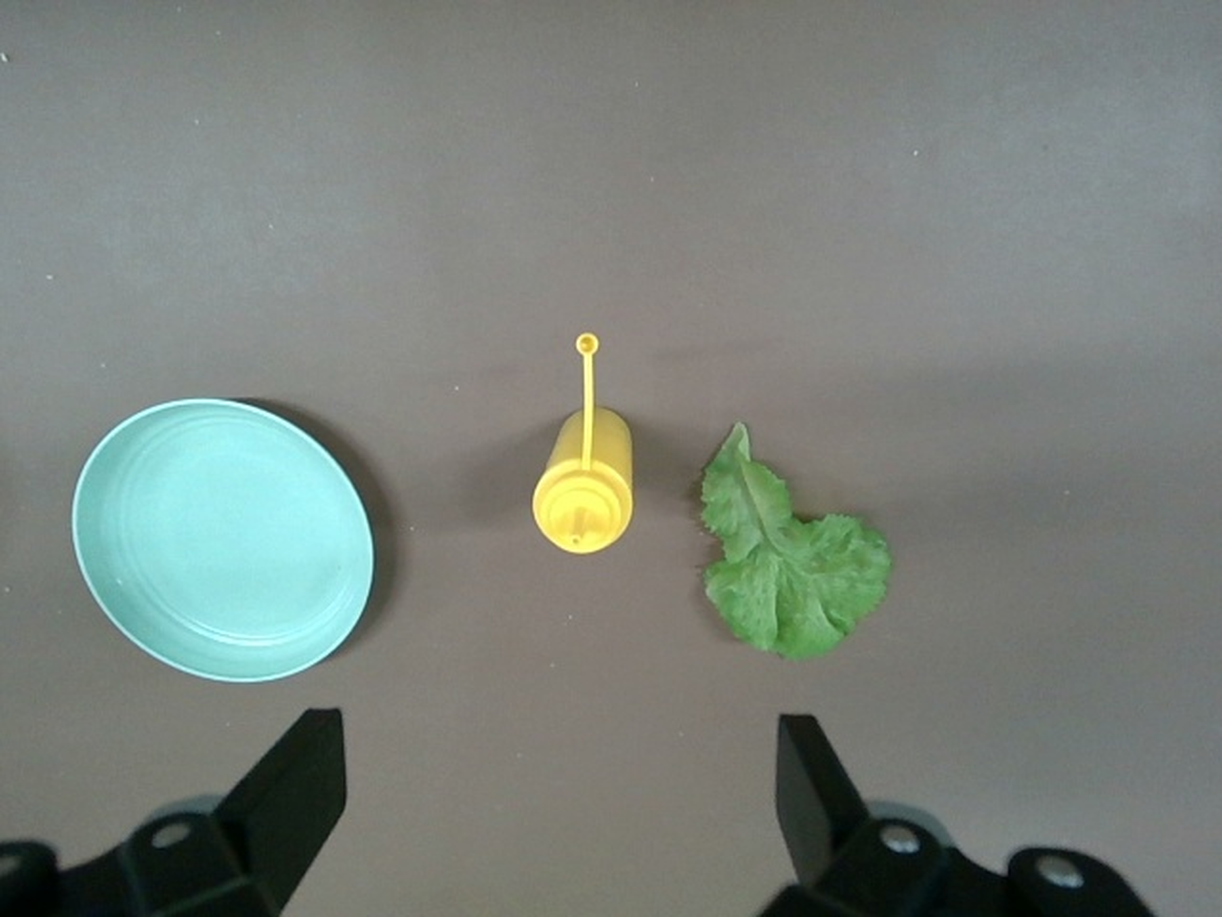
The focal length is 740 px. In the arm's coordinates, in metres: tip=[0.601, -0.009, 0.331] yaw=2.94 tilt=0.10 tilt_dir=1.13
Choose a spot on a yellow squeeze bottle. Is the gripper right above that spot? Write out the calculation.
Yellow squeeze bottle: pixel (583, 495)
Going straight down, the gripper lands at: (597, 507)
Gap right in the picture: about -0.006 m
Gap up in the picture: about 0.006 m
Picture right, in the arm's axes = (cos(yaw), sin(yaw)) = (cos(2.94), sin(2.94)) = (-0.980, 0.200)
Picture up, in the arm's axes = (-sin(yaw), cos(yaw)) = (-0.200, -0.980)
Move = gap right * picture right + gap up * picture up = -0.006 * (-0.980, 0.200) + 0.006 * (-0.200, -0.980) = (0.005, -0.007) m
Target = tip + move = (0.601, -0.009) + (0.005, -0.007) = (0.606, -0.016) m
Length of the move = sqrt(0.005^2 + (-0.007)^2) = 0.009 m
Lined up (within 0.02 m)? 0.009 < 0.02, so yes
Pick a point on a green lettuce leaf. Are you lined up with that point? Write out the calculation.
Green lettuce leaf: pixel (795, 583)
Going straight down, the gripper lands at: (597, 507)
Gap right in the picture: about 0.126 m
Gap up in the picture: about -0.096 m
Picture right, in the arm's axes = (cos(yaw), sin(yaw)) = (cos(2.94), sin(2.94)) = (-0.980, 0.200)
Picture up, in the arm's axes = (-sin(yaw), cos(yaw)) = (-0.200, -0.980)
Move = gap right * picture right + gap up * picture up = 0.126 * (-0.980, 0.200) + (-0.096) * (-0.200, -0.980) = (-0.104, 0.119) m
Target = tip + move = (0.601, -0.009) + (-0.104, 0.119) = (0.497, 0.110) m
Length of the move = sqrt((-0.104)^2 + 0.119^2) = 0.158 m
Lined up (within 0.02 m)? 0.158 >= 0.02, so no
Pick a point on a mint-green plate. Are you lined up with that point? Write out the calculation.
Mint-green plate: pixel (222, 535)
Going straight down, the gripper lands at: (597, 507)
Gap right in the picture: about -0.263 m
Gap up in the picture: about -0.060 m
Picture right, in the arm's axes = (cos(yaw), sin(yaw)) = (cos(2.94), sin(2.94)) = (-0.980, 0.200)
Picture up, in the arm's axes = (-sin(yaw), cos(yaw)) = (-0.200, -0.980)
Move = gap right * picture right + gap up * picture up = -0.263 * (-0.980, 0.200) + (-0.060) * (-0.200, -0.980) = (0.270, 0.006) m
Target = tip + move = (0.601, -0.009) + (0.270, 0.006) = (0.871, -0.003) m
Length of the move = sqrt(0.270^2 + 0.006^2) = 0.270 m
Lined up (within 0.02 m)? 0.270 >= 0.02, so no
